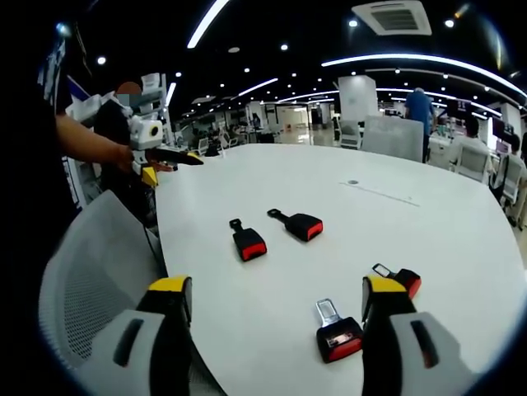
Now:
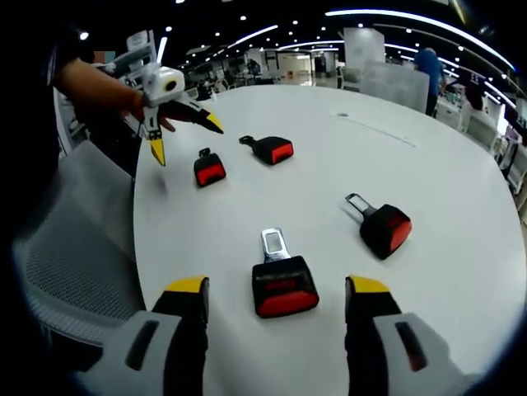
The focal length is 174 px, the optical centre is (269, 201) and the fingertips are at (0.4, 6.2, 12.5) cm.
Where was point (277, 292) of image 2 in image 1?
[339, 342]
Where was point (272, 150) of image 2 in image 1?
[307, 229]
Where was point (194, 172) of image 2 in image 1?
[237, 248]
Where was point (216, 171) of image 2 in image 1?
[259, 248]
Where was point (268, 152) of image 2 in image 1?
[303, 230]
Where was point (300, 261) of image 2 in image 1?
[351, 320]
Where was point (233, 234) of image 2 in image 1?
[290, 307]
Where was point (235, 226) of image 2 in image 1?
[289, 300]
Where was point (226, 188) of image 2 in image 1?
[269, 264]
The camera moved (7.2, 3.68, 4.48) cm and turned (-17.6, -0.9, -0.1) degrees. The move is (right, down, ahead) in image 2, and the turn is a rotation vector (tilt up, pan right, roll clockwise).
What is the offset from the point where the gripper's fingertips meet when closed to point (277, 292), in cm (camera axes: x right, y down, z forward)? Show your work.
Match in image 1: (339, 342)
Lens distortion: too large to triangulate
Depth ≈ 11.6 cm
Right of the camera ≈ 0.6 cm
Down from the camera ≈ 6.6 cm
From the fingertips = (right, down, depth) − fingertips = (0.6, 6.6, 11.6) − (0.4, 6.2, 12.5) = (0.2, 0.4, -0.9) cm
If I closed now, would that point be between the fingertips? yes
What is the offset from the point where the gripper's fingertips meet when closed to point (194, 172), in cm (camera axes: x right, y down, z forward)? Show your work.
Match in image 1: (237, 248)
Lens distortion: too large to triangulate
Depth ≈ 26.1 cm
Right of the camera ≈ -12.2 cm
Down from the camera ≈ -4.7 cm
From the fingertips = (right, down, depth) − fingertips = (-12.2, -4.7, 26.1) − (0.4, 6.2, 12.5) = (-12.6, -10.9, 13.6) cm
If I closed now, would that point be between the fingertips? no
